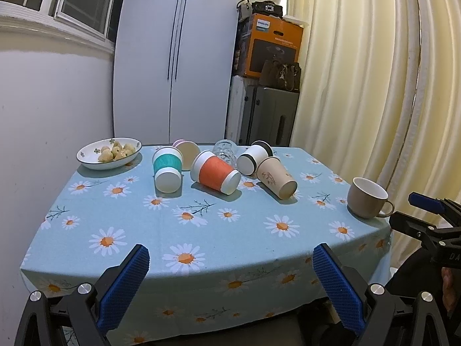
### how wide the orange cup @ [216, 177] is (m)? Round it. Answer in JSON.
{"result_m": 0.07}

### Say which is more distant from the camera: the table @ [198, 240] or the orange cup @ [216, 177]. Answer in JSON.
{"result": "orange cup"}

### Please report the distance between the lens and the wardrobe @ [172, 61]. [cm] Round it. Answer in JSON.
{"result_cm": 138}

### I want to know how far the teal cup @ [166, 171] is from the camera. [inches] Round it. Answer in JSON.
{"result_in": 15}

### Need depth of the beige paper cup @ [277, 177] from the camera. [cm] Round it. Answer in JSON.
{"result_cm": 44}

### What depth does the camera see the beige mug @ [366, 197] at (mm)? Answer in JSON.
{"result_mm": 382}

